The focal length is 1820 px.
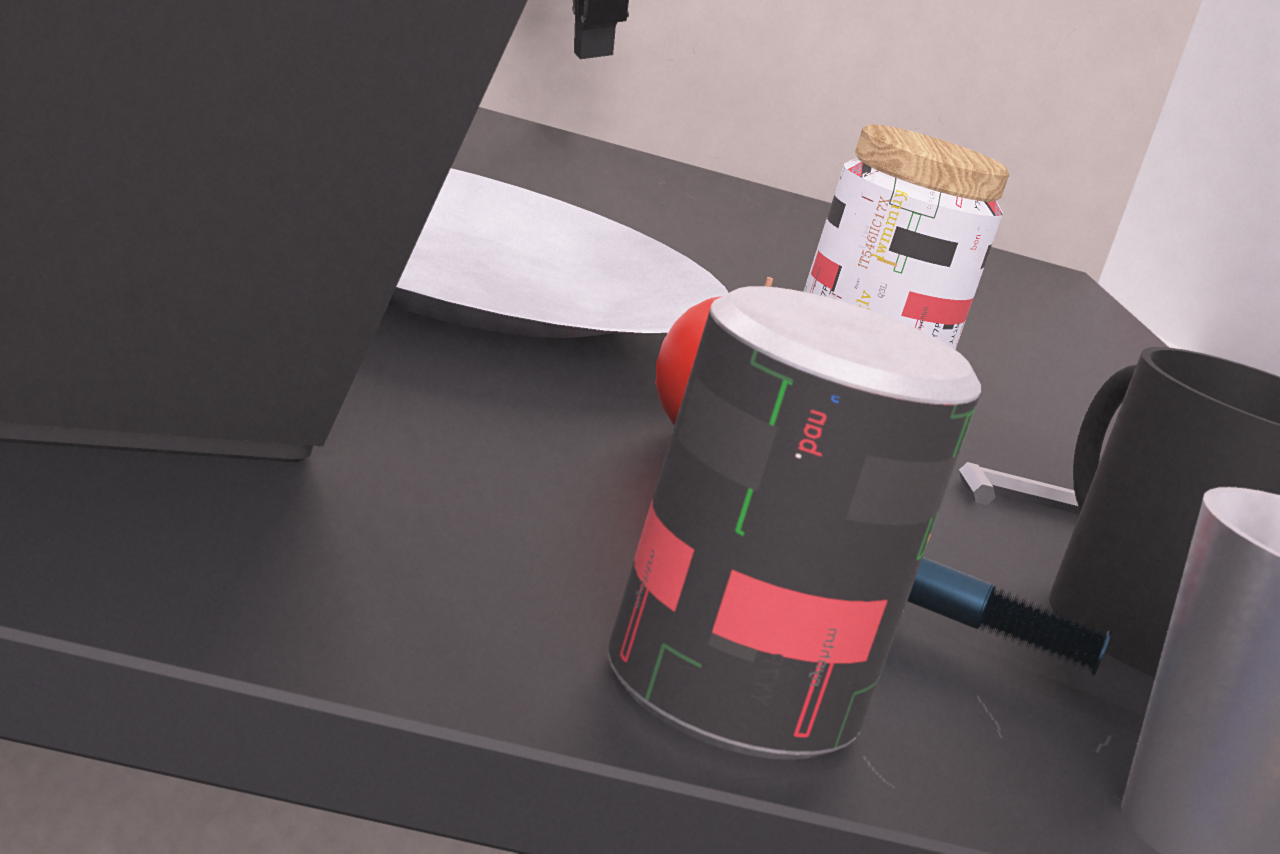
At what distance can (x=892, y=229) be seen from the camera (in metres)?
0.808

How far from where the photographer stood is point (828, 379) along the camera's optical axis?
1.455ft

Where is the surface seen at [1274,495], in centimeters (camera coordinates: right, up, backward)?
(17.9, -1.9, -51.2)

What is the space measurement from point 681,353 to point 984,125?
71.5cm

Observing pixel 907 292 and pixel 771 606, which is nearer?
pixel 771 606

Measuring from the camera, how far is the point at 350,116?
1.615 feet

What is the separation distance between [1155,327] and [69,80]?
546.6 cm

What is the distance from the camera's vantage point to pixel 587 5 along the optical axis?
1.095m

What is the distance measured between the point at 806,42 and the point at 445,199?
459mm

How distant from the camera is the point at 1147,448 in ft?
2.010

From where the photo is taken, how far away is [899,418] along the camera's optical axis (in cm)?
44.7

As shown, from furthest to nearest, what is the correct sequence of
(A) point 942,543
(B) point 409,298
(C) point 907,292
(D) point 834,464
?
(C) point 907,292
(B) point 409,298
(A) point 942,543
(D) point 834,464

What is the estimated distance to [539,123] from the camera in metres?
1.322

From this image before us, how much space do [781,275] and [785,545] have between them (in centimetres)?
61.6

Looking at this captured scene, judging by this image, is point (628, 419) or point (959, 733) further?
point (628, 419)

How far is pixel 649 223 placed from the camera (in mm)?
1094

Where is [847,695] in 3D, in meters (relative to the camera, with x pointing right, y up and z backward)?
(0.055, -0.071, -0.479)
